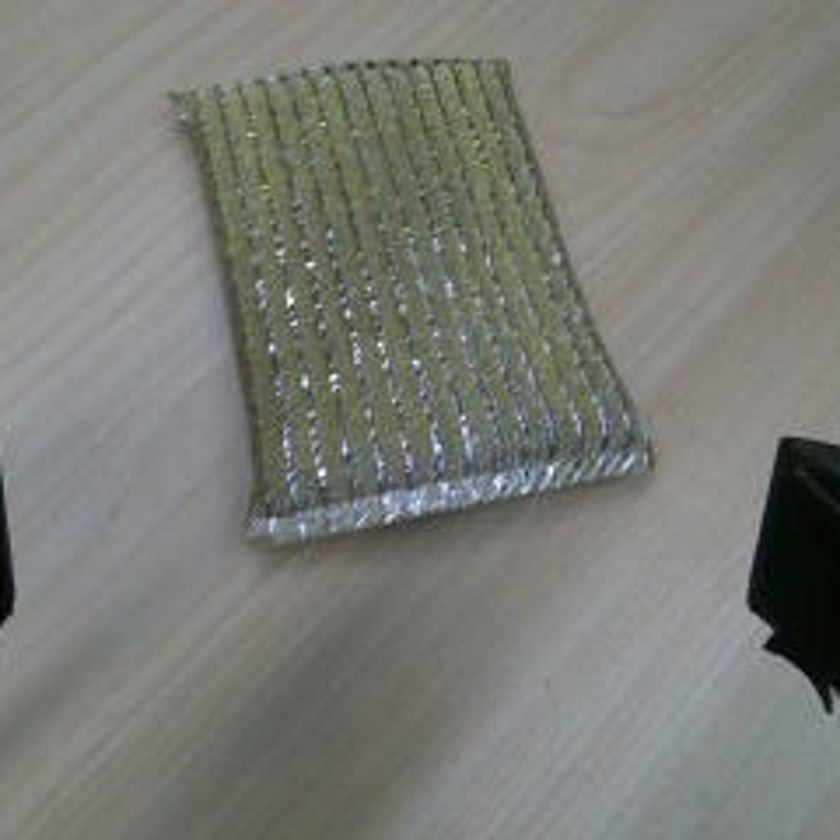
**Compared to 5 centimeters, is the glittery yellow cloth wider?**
Yes

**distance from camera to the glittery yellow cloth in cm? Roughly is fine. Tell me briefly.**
Approximately 17 centimeters.

